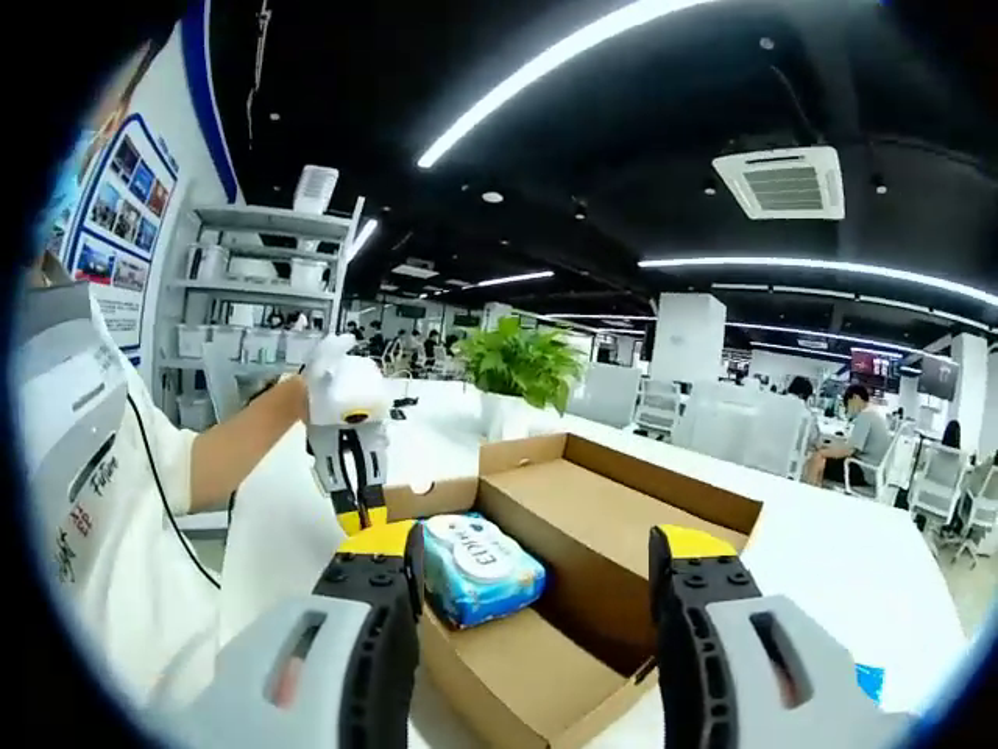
1. If the true camera distance of the green plant were mistakenly recorded as the distance of the blue soft tissue pack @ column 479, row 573, would the recorded value for the blue soft tissue pack be too high or too low?
too high
2. Adding atmospheric haze in post, where far objects fade toward gray, which of the green plant or the blue soft tissue pack would keep more of its original color?
the blue soft tissue pack
